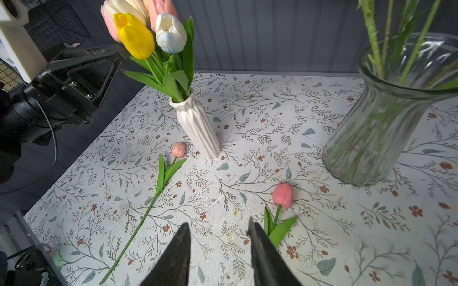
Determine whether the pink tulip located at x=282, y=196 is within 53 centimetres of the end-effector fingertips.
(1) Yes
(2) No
1
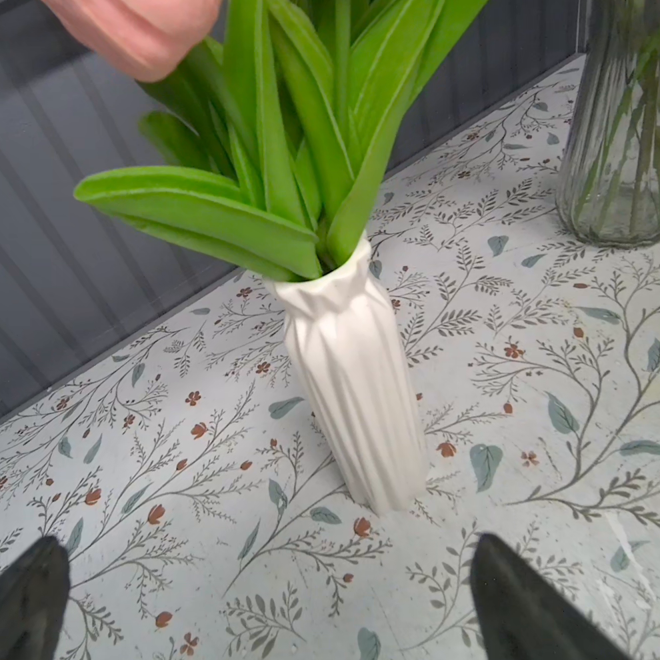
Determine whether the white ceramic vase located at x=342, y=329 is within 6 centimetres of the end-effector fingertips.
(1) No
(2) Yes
1
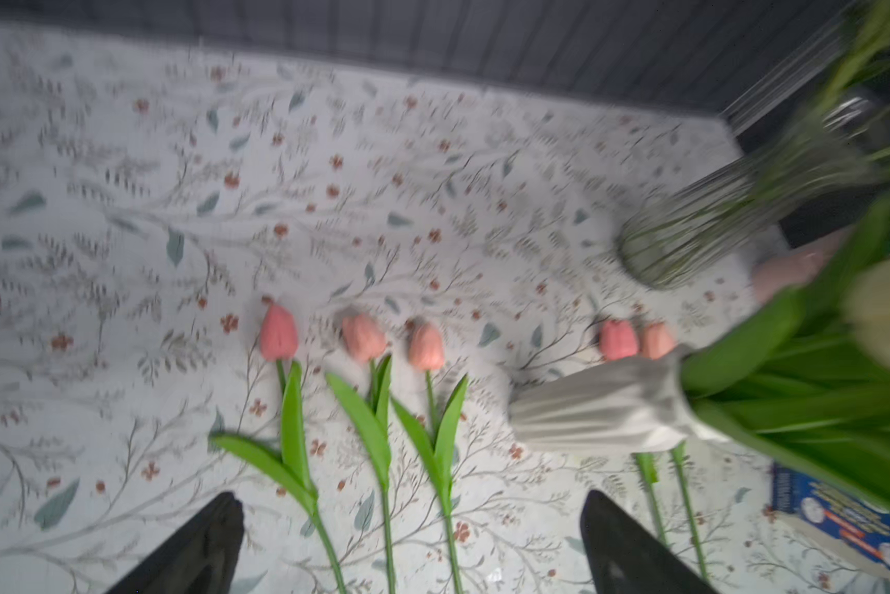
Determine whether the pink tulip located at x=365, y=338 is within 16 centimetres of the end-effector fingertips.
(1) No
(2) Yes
1
